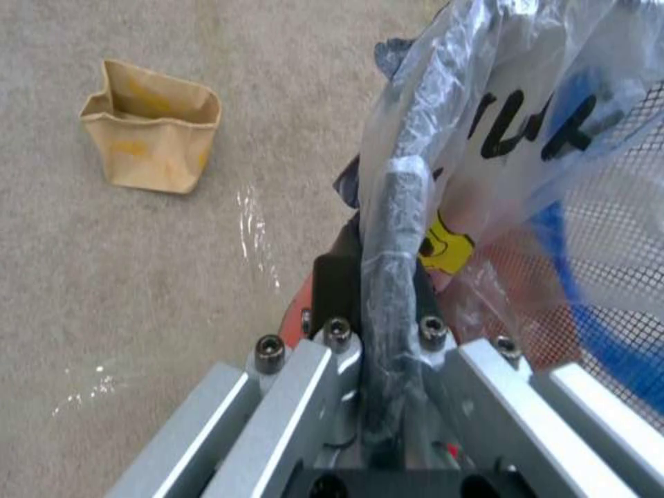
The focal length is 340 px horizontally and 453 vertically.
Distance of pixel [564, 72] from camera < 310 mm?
yes

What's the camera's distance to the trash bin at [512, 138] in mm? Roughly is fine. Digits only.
147

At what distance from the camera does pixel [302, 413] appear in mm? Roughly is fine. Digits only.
74

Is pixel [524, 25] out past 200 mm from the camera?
no

